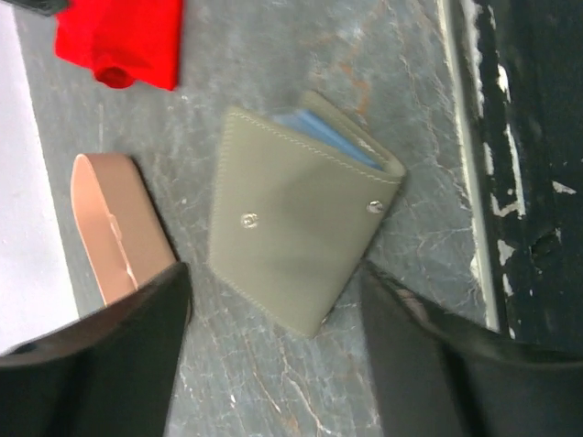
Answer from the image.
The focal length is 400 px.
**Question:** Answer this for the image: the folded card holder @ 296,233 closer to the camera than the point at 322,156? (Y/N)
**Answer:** N

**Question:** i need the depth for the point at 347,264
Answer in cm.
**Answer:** 18.8 cm

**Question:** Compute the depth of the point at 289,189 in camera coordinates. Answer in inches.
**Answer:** 7.0 in

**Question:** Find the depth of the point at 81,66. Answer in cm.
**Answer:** 40.8 cm

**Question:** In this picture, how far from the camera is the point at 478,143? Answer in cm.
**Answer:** 14.4 cm

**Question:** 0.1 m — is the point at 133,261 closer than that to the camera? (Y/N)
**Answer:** N

